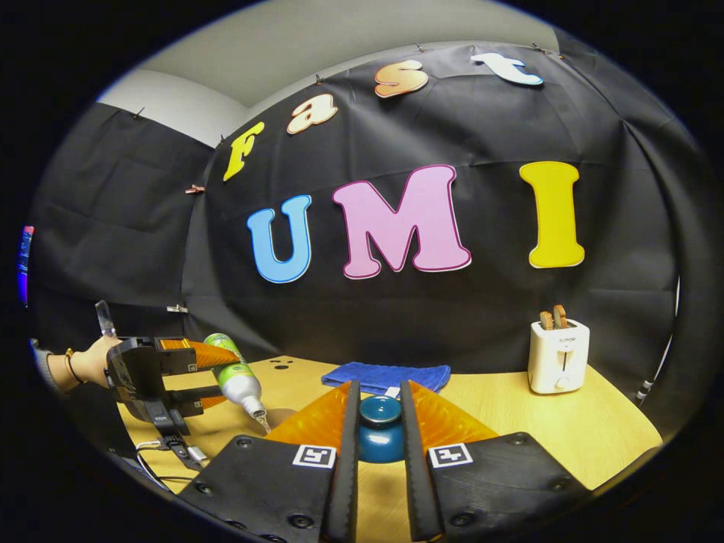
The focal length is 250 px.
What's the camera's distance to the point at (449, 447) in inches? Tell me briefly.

I'd say 2.3in.

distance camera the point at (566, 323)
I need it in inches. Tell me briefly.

14.8in, roughly.

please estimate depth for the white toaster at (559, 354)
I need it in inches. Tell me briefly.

Estimated at 12.4in.

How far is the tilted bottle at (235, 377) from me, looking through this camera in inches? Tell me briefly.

Looks like 10.6in.

